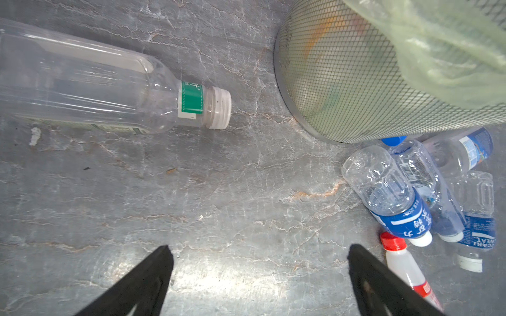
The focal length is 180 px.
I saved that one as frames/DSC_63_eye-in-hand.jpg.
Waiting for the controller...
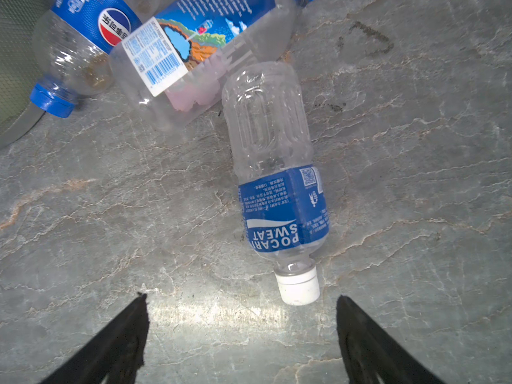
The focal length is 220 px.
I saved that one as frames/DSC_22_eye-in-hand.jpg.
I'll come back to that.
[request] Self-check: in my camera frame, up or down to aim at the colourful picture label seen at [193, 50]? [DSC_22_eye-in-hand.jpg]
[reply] up
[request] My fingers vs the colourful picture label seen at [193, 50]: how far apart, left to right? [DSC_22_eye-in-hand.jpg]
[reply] left by 3.0 centimeters
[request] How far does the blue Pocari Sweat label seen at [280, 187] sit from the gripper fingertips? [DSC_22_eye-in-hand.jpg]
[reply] 7.2 centimeters
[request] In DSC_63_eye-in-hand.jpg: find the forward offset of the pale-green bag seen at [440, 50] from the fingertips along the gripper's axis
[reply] 4.1 centimeters
